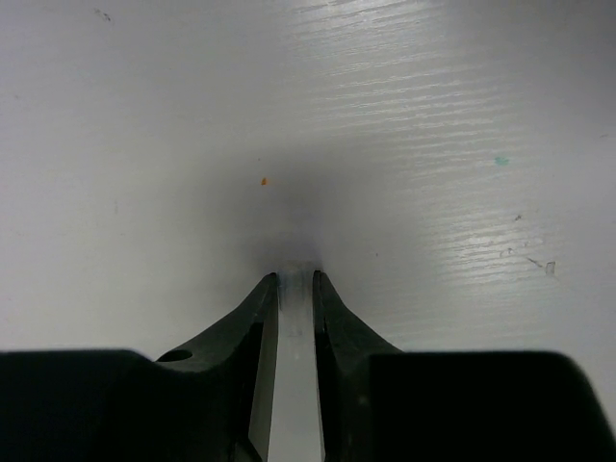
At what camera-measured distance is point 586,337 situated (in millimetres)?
148

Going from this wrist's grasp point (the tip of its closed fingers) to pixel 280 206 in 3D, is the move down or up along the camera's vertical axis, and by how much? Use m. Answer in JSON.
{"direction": "up", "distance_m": 0.029}

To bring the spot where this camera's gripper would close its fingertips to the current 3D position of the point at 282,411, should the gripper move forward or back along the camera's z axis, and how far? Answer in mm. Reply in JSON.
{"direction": "forward", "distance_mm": 27}

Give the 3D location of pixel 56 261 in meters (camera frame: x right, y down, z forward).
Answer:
(-0.108, 0.012, 0.160)

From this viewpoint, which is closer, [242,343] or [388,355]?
[388,355]

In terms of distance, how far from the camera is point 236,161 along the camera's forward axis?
13.8 centimetres

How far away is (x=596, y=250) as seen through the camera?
5.35 inches

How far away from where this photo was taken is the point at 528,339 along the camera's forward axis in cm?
15.1

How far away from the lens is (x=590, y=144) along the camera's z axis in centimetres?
12.4

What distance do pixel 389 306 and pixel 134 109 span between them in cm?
12.1

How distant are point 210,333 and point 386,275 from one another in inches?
3.10

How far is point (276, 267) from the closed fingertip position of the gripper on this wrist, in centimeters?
1.0

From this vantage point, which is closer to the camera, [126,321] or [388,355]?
[388,355]

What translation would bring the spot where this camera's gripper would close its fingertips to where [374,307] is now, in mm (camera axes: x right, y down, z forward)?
(31, 10, 3)

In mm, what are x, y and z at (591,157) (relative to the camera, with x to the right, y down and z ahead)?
(94, -25, 125)

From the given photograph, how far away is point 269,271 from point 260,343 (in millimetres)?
65

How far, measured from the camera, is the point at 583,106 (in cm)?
12.0

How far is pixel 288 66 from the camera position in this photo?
0.12 metres

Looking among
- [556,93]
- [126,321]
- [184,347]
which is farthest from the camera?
[126,321]

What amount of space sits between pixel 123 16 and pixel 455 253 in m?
0.14

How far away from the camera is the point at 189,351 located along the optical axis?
77 mm

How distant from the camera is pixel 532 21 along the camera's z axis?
114mm

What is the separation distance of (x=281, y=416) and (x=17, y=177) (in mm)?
151

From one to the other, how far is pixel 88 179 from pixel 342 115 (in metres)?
0.10

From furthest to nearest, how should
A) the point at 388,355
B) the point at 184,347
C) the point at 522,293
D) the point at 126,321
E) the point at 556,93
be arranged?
1. the point at 126,321
2. the point at 522,293
3. the point at 556,93
4. the point at 184,347
5. the point at 388,355

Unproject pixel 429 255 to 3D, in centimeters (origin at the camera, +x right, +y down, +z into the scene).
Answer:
(4.5, 0.8, 14.3)

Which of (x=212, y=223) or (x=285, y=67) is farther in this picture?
(x=212, y=223)
